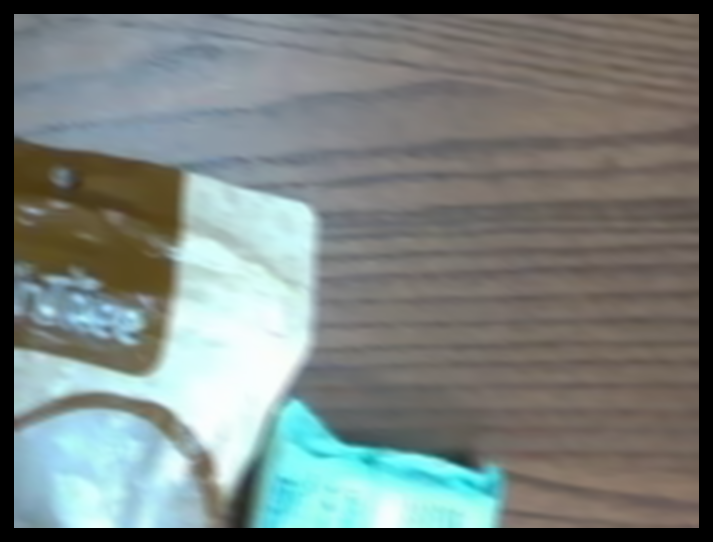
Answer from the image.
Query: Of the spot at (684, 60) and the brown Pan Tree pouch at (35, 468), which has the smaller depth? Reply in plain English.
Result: Between the spot at (684, 60) and the brown Pan Tree pouch at (35, 468), the one that comes first in depth is the brown Pan Tree pouch at (35, 468).
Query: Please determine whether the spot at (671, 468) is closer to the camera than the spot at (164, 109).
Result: No
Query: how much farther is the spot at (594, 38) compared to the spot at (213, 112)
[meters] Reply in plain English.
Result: The depth gap between the spot at (213, 112) and the farther spot at (594, 38) is 0.050 m.
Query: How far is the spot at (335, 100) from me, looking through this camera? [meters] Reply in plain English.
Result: Measured from the camera, the spot at (335, 100) is 0.335 m away.
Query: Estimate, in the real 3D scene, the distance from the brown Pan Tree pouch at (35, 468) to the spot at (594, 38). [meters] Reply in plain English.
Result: Measured point to point, the brown Pan Tree pouch at (35, 468) and the spot at (594, 38) are 0.229 m apart.
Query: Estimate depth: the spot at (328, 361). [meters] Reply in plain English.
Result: Looking through the camera, the spot at (328, 361) is about 0.339 m away.
